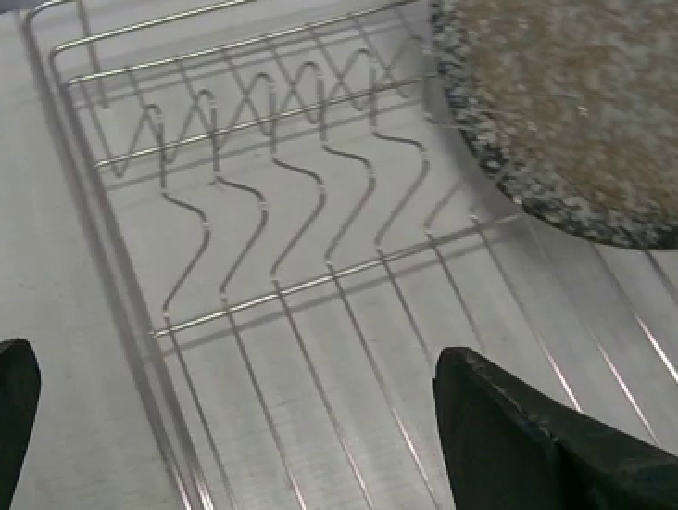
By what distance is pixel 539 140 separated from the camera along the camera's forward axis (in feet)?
1.400

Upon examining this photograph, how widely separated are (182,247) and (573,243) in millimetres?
234

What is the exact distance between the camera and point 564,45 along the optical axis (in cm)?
40.9

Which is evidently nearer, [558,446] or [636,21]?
[558,446]

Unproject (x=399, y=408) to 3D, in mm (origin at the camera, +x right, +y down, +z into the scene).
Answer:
(31, 82, 389)

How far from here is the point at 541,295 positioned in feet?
1.428

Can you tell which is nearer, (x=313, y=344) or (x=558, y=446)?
(x=558, y=446)

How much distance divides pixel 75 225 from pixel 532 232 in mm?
272

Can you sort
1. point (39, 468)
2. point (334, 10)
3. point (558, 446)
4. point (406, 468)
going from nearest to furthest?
point (558, 446), point (39, 468), point (406, 468), point (334, 10)

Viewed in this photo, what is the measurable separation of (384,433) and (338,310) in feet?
0.235

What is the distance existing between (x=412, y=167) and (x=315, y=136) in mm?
63

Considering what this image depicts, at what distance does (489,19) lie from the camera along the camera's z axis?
440mm

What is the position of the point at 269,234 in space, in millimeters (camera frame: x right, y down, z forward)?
(-41, -12, 424)

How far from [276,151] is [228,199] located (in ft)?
0.152

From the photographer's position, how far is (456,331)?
41.6 cm

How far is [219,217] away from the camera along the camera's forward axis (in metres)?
0.424

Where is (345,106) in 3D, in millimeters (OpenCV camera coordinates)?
(3, -95, 475)

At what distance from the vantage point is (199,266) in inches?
16.05

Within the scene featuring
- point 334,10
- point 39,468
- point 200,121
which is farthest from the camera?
point 334,10

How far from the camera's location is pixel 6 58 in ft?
1.480

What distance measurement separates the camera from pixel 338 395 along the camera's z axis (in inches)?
15.23

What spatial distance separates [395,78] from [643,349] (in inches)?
8.87

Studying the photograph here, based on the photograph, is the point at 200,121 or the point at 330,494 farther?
the point at 200,121
